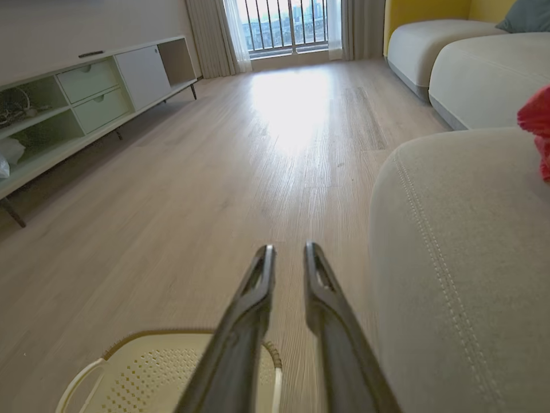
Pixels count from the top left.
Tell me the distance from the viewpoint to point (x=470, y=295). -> approximately 0.22 metres
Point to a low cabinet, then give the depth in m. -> (x=35, y=114), 1.26 metres
